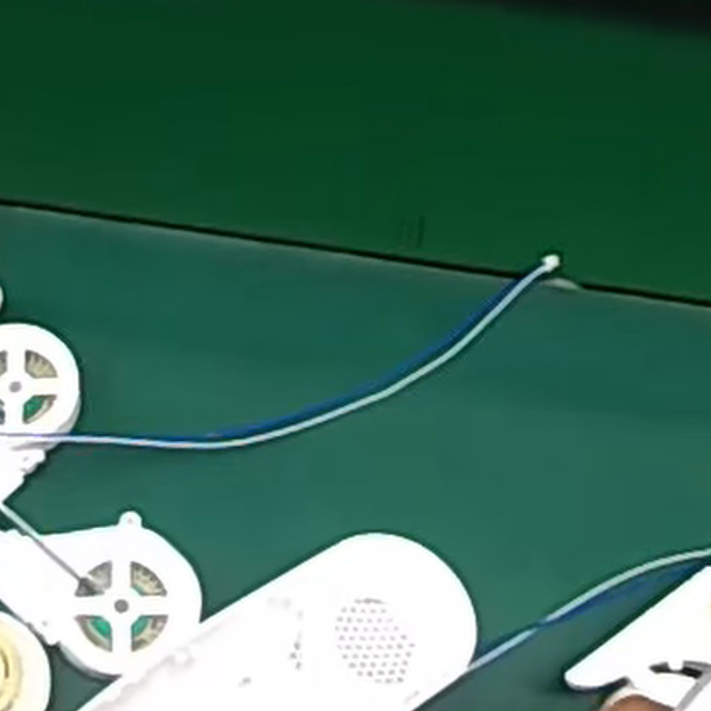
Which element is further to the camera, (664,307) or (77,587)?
(664,307)

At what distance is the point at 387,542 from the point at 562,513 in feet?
0.230

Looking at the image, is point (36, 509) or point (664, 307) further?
point (664, 307)

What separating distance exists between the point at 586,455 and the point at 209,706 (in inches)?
6.34

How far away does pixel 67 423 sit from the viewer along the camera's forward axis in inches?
15.76

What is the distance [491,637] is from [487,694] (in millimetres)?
21

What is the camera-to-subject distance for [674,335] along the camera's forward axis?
46.7 cm

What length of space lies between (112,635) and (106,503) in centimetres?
4.5

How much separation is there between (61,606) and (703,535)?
210 mm

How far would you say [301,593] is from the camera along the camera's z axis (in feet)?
1.211

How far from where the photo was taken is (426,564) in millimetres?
386

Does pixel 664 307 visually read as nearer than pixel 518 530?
No

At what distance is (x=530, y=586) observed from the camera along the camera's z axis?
40.4cm

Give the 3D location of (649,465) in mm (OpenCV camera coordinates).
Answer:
(100, 38, 435)

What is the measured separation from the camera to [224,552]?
387mm

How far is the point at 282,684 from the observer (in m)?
0.363

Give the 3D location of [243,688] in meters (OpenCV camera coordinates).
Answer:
(-0.032, 0.096, 0.357)

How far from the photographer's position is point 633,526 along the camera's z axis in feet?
1.388

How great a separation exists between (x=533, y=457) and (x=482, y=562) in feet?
0.151

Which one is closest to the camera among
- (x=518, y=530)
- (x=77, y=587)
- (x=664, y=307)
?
(x=77, y=587)

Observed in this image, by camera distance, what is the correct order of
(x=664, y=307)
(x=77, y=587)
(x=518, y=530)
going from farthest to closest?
(x=664, y=307)
(x=518, y=530)
(x=77, y=587)

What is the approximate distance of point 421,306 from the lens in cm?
44.6

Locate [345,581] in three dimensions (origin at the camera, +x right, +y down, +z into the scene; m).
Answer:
(-0.003, 0.068, 0.377)
